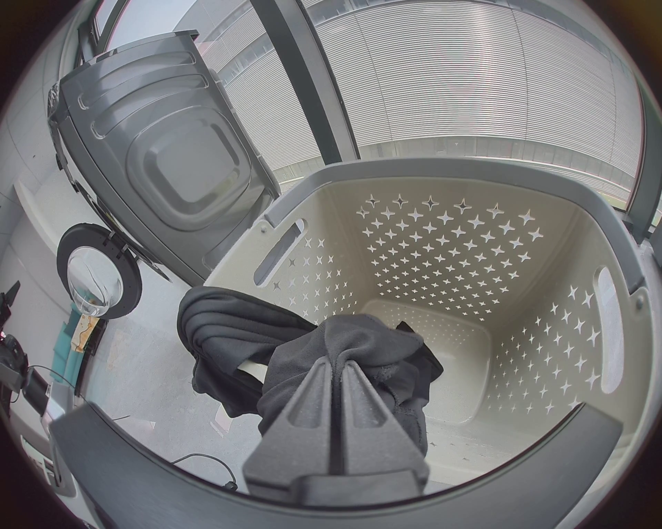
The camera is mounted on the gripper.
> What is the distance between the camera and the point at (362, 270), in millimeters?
370 mm.
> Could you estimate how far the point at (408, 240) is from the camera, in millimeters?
Approximately 265 mm.
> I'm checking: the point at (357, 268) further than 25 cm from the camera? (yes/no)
yes
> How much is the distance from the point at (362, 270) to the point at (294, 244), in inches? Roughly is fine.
The distance is about 7 in.
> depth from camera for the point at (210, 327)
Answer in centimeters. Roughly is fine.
Its depth is about 11 cm.
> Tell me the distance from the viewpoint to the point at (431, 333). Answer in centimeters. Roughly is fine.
Somewhere near 35 cm.
